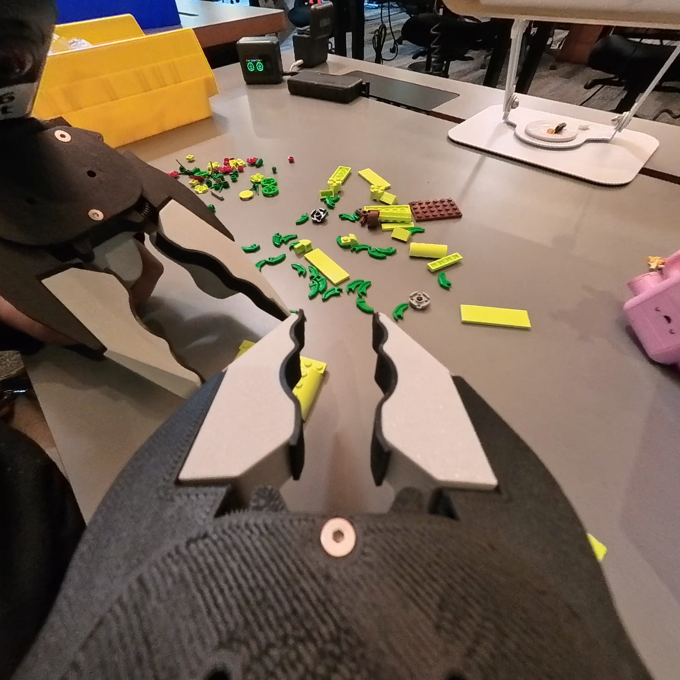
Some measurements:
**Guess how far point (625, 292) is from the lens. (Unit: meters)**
That's 0.23 meters.

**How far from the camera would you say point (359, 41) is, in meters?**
Its depth is about 1.99 meters.

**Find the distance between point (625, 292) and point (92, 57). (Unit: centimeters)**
Straight line: 63 centimeters.

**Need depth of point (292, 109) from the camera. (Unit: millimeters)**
Roughly 488 millimeters.

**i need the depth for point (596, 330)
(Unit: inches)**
Its depth is about 8 inches.

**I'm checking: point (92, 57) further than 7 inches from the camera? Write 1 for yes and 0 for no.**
1

